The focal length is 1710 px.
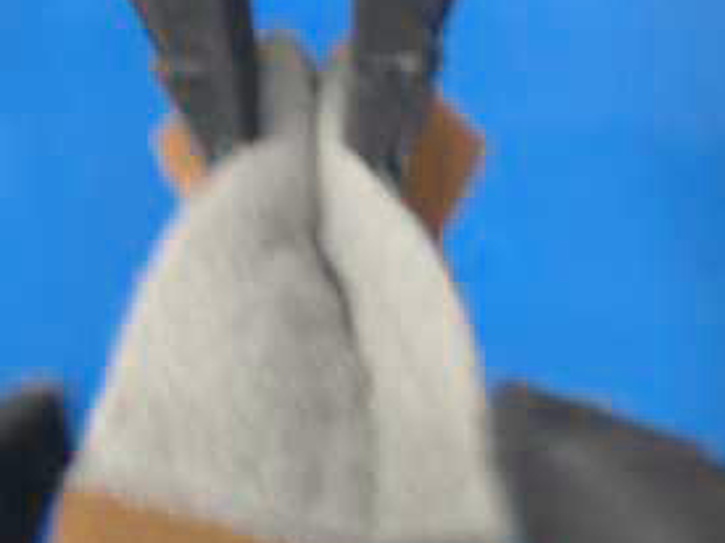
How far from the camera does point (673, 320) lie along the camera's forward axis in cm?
47.5

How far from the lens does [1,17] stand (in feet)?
1.84

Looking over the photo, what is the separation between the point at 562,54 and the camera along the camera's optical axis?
1.797 ft

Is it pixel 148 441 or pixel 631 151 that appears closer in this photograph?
pixel 148 441

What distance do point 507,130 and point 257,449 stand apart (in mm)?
328

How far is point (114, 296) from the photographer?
0.48 m

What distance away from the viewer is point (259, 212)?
236 millimetres

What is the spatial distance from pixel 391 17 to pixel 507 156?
0.900ft

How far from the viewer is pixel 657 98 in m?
0.53

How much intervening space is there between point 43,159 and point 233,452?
0.32 m

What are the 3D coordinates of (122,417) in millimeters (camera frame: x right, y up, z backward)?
(-29, -18, -207)

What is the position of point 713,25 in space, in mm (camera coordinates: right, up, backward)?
(112, 79, -557)

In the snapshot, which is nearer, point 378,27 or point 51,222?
point 378,27

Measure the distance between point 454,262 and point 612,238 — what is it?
4.7cm

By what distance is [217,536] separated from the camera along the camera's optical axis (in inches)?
8.13

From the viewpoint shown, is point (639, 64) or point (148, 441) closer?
point (148, 441)

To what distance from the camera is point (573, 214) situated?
0.50m

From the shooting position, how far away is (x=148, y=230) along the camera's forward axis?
1.630ft

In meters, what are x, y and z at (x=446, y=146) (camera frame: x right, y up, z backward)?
(0.014, 0.020, -0.280)

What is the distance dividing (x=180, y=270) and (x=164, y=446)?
0.086 feet
